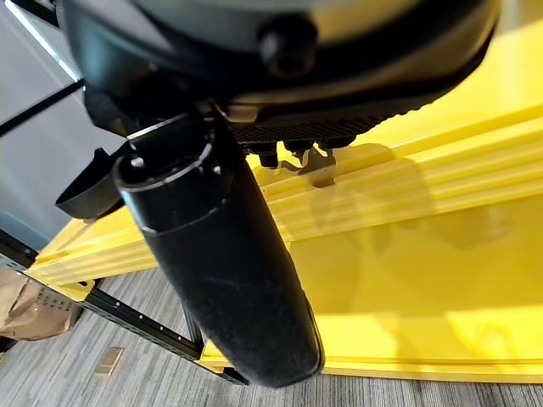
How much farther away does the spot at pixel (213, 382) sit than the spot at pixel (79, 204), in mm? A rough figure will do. roughly 450 mm
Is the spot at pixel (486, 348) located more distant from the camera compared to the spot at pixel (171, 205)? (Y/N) Y
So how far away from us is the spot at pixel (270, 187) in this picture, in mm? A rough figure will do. roughly 196 mm
